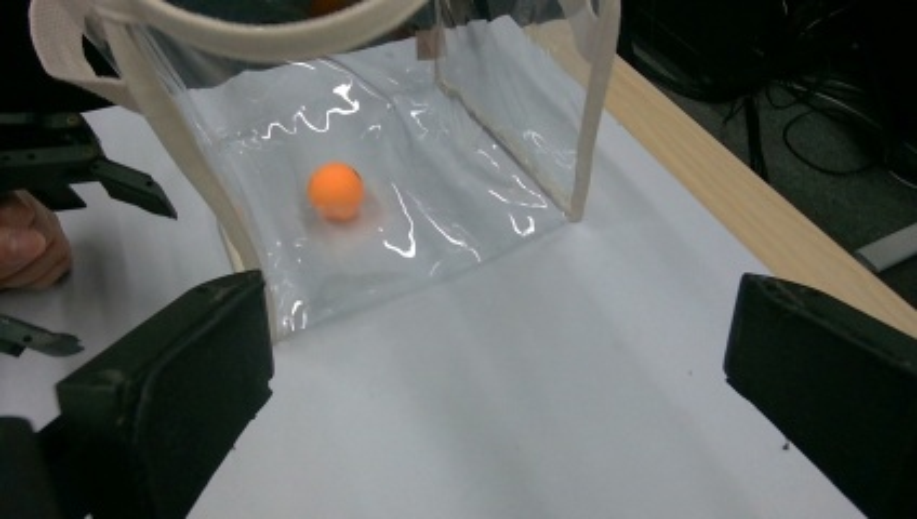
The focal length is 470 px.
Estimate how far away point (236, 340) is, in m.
0.07
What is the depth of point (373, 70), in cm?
45.4
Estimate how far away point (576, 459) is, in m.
0.27
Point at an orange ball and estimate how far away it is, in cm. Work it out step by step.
Position in the image: (336, 182)
Edges: (335, 163), (335, 219)
Size in the image = 219 − 163 = 56 px
Real size ≈ 4.2 cm
Depth = focal length × real size ÷ size in the image = 470 × 4.2 ÷ 56 = 35.2 cm
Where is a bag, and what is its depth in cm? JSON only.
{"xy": [416, 91], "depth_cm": 44.4}
